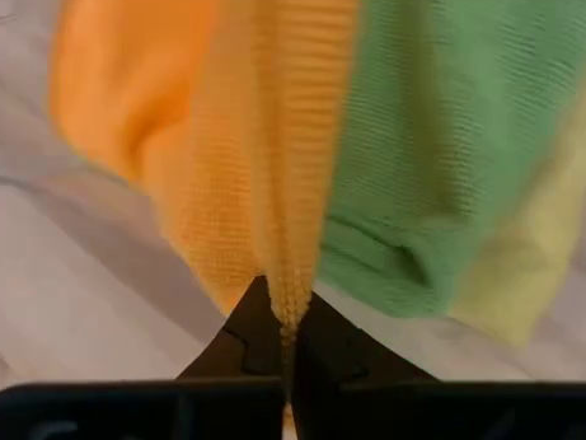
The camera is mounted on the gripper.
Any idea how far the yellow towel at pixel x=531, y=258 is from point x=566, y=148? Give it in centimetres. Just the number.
4.2
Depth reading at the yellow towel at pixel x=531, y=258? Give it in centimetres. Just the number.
16.6
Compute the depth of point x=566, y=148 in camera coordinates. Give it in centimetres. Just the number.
16.0
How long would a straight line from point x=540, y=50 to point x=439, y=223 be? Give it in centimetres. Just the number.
6.6
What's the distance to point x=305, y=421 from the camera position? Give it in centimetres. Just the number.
8.1
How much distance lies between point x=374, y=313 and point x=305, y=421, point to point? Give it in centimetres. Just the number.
12.7
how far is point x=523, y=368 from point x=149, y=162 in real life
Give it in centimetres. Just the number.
18.7
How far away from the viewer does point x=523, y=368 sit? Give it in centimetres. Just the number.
19.2
